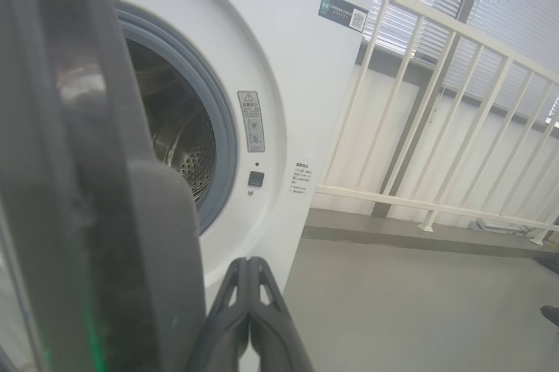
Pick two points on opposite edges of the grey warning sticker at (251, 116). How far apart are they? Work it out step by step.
Physical size ~ 8.1 cm
Edges: (247, 91), (257, 151)
Size in the image = sqrt((257 - 247)**2 + (151 - 91)**2) = 61 px
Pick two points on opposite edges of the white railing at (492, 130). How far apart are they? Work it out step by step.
Physical size ~ 75.2 cm
Edges: (459, 215), (522, 55)
Size in the image = sqrt((522 - 459)**2 + (215 - 55)**2) = 172 px
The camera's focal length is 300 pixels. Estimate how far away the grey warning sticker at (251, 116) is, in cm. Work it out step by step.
Depth = focal length * physical size / size in the image = 300 * 8.1 / 61 = 39.8 cm
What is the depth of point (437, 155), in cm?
141.6
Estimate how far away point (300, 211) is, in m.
0.47
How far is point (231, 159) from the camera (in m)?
0.42
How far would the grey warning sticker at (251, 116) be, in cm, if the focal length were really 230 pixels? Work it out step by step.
Depth = focal length * physical size / size in the image = 230 * 8.1 / 61 = 30.5 cm
